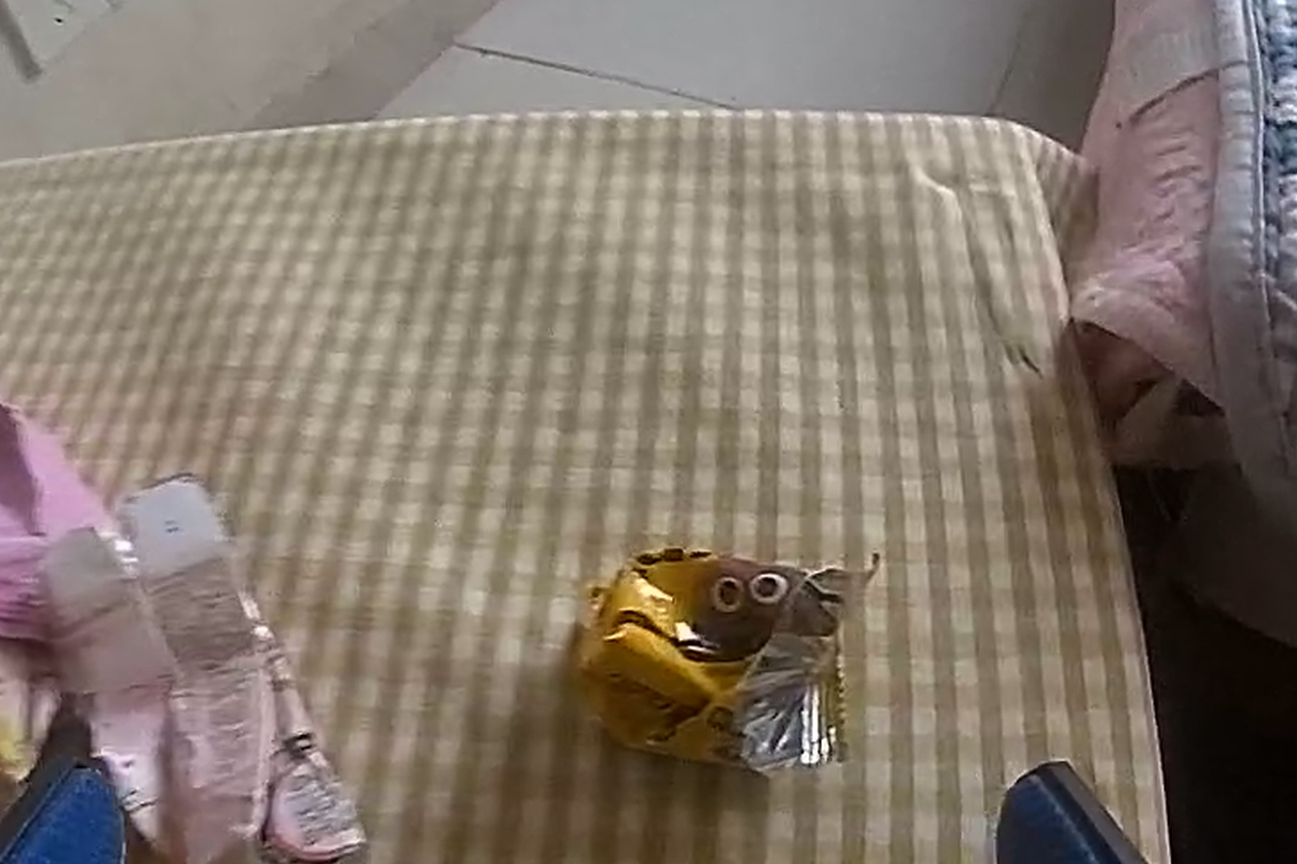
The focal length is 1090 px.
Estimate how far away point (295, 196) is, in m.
0.340
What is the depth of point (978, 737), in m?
0.216
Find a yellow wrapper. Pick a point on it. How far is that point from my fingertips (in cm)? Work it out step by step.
Where the fingertips would meet: at (565, 774), depth: about 12.9 cm
Yellow wrapper: at (698, 651), depth: about 20.4 cm
Ahead = object depth - fingertip depth = 20.4 - 12.9 = 7.5 cm
Right of the fingertips: about 2.6 cm
Down from the fingertips: about -0.3 cm
Straight-line distance = sqrt(ahead^2 + right^2 + down^2) = sqrt(7.5^2 + 2.6^2 + (-0.3)^2) = 7.9 cm
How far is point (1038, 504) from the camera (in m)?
0.246
